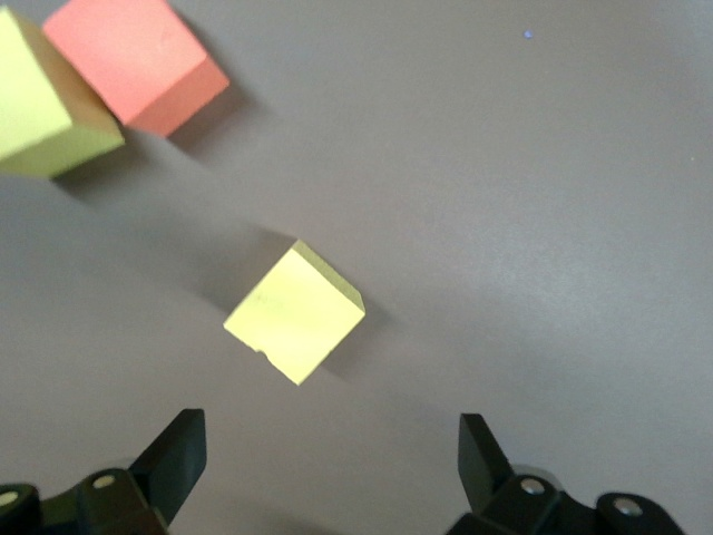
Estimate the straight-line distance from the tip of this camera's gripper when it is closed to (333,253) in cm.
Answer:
16.7

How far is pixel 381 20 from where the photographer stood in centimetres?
28.8

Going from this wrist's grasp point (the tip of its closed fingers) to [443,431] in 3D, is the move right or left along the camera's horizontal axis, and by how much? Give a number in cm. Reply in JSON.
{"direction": "right", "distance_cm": 7.7}

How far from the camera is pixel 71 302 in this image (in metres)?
0.305

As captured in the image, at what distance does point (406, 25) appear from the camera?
0.950ft

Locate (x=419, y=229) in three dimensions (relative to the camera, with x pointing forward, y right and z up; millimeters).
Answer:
(314, 43, 31)

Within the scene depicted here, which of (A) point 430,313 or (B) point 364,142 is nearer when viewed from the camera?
(B) point 364,142

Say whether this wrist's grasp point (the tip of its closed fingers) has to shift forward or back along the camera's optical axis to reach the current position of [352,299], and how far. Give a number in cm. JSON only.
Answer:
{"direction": "forward", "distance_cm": 10.8}

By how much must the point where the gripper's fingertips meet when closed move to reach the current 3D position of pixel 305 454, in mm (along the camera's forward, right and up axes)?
(173, -32, -80)

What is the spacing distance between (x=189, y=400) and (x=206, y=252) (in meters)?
0.114

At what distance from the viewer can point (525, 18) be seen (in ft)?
0.964

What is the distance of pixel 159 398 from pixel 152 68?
0.227m

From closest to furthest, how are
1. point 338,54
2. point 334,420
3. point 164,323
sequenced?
1. point 338,54
2. point 164,323
3. point 334,420

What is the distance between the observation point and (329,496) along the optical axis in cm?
34.5

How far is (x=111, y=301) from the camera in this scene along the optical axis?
1.007 feet

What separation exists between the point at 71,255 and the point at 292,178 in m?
0.164

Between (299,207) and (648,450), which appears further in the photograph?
(648,450)

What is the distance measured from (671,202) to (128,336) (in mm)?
415

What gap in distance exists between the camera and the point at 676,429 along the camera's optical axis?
0.357 m

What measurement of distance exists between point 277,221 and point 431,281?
120mm

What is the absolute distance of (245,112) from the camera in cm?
29.2

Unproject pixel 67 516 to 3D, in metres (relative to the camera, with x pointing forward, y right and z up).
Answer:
(0.099, -0.068, -0.057)

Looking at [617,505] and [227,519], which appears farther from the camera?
[227,519]

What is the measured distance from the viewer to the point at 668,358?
0.345 m

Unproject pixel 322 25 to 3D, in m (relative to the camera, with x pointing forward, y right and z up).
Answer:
(0.286, -0.025, 0.165)

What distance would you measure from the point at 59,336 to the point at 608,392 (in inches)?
16.64

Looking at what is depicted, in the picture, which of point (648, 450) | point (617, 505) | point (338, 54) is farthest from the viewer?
point (648, 450)
